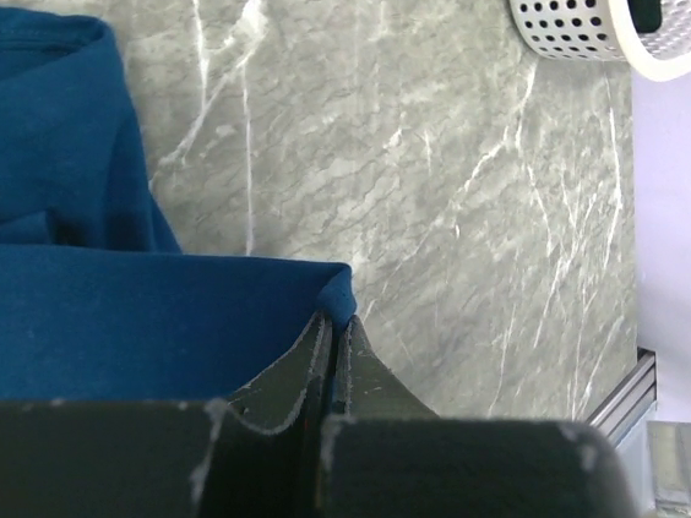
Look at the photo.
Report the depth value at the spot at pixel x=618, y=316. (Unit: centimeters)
50.7 centimeters
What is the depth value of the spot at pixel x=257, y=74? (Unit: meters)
0.234 meters
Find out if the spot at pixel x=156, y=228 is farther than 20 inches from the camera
no
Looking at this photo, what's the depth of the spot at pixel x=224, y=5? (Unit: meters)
0.220 meters
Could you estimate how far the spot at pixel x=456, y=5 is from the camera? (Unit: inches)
11.8 inches
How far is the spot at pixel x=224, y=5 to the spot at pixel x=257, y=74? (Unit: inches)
1.3 inches
